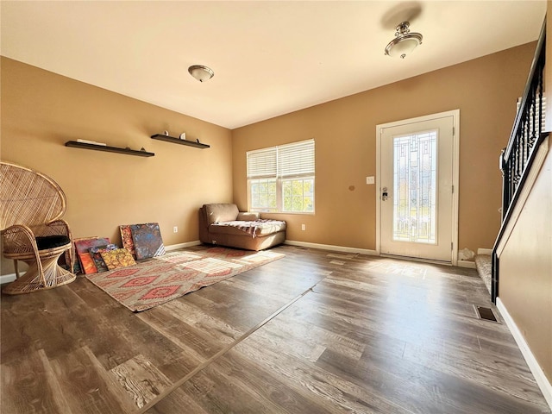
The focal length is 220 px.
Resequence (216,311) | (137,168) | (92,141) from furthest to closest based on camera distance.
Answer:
(137,168) → (92,141) → (216,311)

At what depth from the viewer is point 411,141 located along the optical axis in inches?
124

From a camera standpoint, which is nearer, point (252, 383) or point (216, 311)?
point (252, 383)

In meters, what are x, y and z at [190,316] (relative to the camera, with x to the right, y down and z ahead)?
(-0.67, 0.86, 1.74)

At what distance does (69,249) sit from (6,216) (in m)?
0.67

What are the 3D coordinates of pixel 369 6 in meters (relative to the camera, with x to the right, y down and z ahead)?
(0.82, -1.75, 1.94)

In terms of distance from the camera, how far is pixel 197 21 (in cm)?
207

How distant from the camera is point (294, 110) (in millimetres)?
4262

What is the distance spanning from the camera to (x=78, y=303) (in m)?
2.01

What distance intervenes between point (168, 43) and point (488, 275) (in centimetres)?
404

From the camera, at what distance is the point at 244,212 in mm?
5039

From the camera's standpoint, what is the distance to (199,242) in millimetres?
4621

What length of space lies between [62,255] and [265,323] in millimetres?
2919

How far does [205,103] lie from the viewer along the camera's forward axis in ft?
12.7

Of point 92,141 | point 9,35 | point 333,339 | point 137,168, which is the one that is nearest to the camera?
point 333,339

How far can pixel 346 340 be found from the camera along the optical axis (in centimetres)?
143

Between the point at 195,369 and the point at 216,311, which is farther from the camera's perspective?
the point at 216,311

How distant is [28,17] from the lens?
6.58 feet

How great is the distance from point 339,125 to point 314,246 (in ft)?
7.13

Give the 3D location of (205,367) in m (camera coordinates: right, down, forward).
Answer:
(-0.38, 0.87, 1.21)

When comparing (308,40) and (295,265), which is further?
(295,265)

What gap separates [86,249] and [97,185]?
3.04 feet

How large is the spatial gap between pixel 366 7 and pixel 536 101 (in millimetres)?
1478
